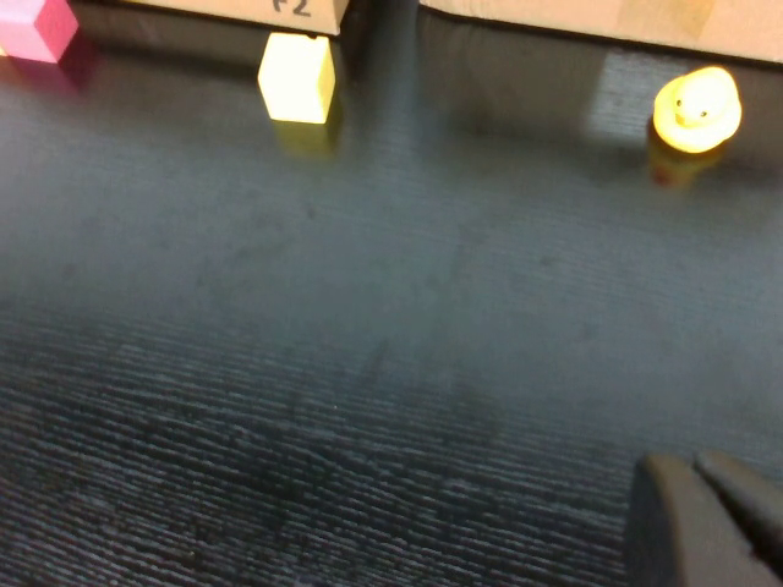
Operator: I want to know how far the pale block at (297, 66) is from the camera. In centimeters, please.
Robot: Approximately 44.0 centimeters
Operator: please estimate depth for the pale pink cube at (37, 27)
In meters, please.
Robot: Approximately 0.483 meters
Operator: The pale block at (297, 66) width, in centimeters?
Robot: Approximately 4.7 centimeters
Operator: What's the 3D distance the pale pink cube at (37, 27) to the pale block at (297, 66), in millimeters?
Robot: Approximately 183 millimeters
